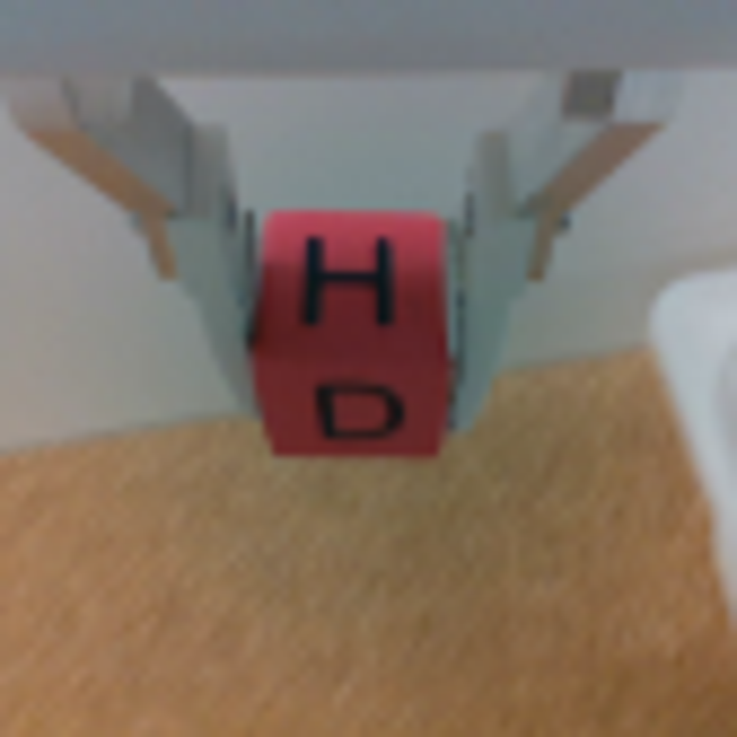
(1) How far off is the surface at (399, 609) from whoever took this picture?
A: 0.194 metres B: 0.092 metres C: 0.044 metres D: 0.406 metres
Solution: D: 0.406 metres
(2) Tell me the distance from the viewpoint to the surface at (92, 355).
A: 1.024 metres B: 0.467 metres C: 0.097 metres D: 0.213 metres
Solution: B: 0.467 metres
(3) What is the distance between the camera and the surface at (627, 478)?
A: 0.216 metres B: 0.435 metres
Solution: B: 0.435 metres
(4) I need to know: is the surface at (671, 346) over 0.3 metres from the camera?
A: No B: Yes
Solution: B: Yes
(5) Guess how far the surface at (609, 486) is from the lens.
A: 0.247 metres B: 0.432 metres C: 0.141 metres
Solution: B: 0.432 metres
(6) Work out how far the surface at (644, 337) is from the camera's viewpoint.
A: 0.988 metres B: 0.482 metres C: 0.235 metres
Solution: B: 0.482 metres
